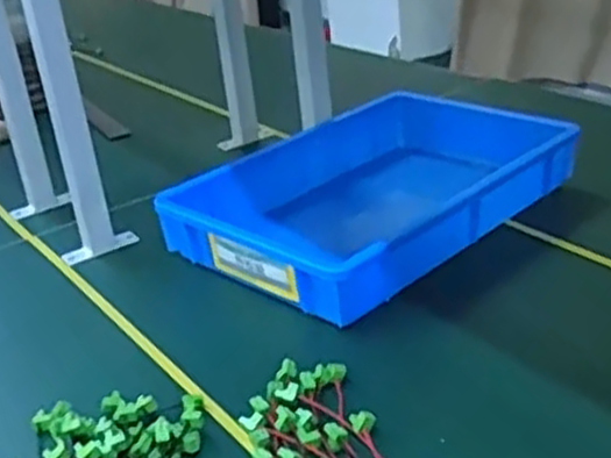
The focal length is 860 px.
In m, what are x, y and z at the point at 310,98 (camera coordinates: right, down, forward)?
(0.006, -0.171, 1.120)

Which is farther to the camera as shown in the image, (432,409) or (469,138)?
(469,138)

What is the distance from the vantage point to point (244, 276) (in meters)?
0.897

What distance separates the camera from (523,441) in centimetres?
76.5

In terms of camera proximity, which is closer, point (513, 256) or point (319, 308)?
point (319, 308)

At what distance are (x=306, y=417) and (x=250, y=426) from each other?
0.045 metres

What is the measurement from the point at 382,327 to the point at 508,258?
0.153 m

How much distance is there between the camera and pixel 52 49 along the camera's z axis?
960mm

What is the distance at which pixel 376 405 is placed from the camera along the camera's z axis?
801 millimetres

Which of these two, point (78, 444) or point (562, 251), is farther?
point (562, 251)

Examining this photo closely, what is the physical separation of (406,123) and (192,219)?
0.365 metres

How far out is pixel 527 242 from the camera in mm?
896

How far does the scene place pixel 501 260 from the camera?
0.876 metres

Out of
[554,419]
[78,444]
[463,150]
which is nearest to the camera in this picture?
[78,444]

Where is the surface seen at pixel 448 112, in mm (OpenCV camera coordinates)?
(190, -155, 1134)

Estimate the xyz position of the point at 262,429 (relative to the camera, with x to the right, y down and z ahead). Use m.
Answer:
(-0.034, 0.158, 0.675)

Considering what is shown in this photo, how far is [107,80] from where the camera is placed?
1.361 metres

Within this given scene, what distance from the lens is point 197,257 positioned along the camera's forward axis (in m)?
0.935

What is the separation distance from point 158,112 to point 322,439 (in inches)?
34.00

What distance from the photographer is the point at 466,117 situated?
3.732 feet

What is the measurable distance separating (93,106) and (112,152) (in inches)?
3.17

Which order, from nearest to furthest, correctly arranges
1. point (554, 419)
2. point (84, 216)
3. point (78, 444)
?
point (78, 444), point (554, 419), point (84, 216)

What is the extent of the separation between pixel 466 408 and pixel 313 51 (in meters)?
0.514
